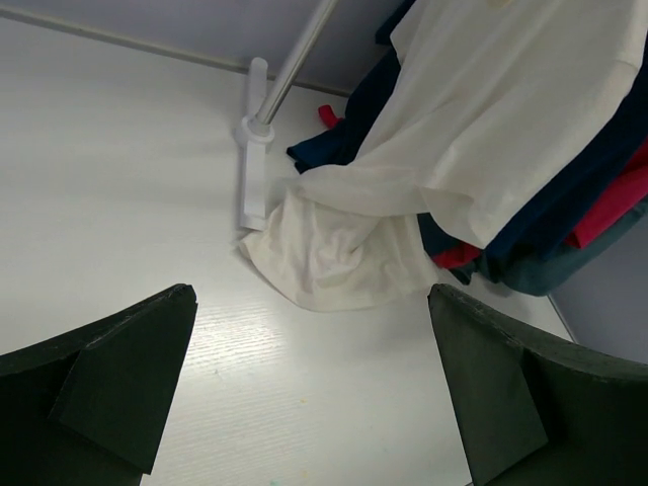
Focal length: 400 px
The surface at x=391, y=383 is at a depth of 49.9 cm.
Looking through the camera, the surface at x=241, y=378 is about 41.5 cm away.
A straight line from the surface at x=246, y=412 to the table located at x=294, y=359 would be 7.9 cm long.
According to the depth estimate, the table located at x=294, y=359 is 45.3 cm from the camera.
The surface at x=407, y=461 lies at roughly 45.5 cm from the camera.
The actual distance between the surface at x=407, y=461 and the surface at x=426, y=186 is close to 31.6 cm.
